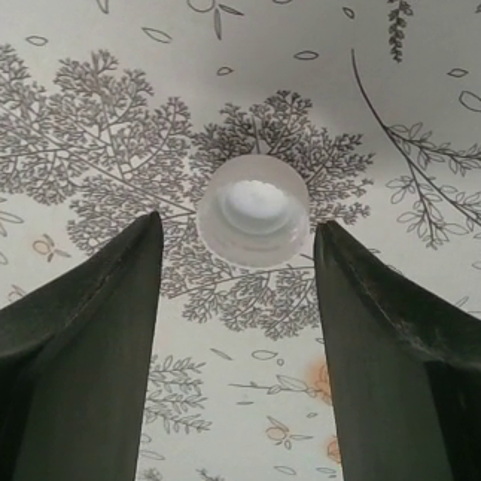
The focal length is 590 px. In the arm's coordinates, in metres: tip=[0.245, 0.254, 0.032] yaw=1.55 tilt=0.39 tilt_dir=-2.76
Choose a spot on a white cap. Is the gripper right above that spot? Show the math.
White cap: pixel (253, 210)
Where the gripper would land: (248, 191)
Offset right in the picture ≈ 0.002 m
Offset up in the picture ≈ -0.006 m
Picture right, in the arm's axes = (cos(yaw), sin(yaw)) = (cos(1.55), sin(1.55)) = (0.021, 1.000)
Picture up, in the arm's axes = (-sin(yaw), cos(yaw)) = (-1.000, 0.021)
Move = offset right · picture right + offset up · picture up = 0.002 · (0.021, 1.000) + (-0.006) · (-1.000, 0.021) = (0.006, 0.002) m
New position = tip + move = (0.245, 0.254) + (0.006, 0.002) = (0.251, 0.256) m
Distance to move = √(0.006² + 0.002²) = 0.006 m
Lined up (within 0.02 m)? 0.006 < 0.02, so yes
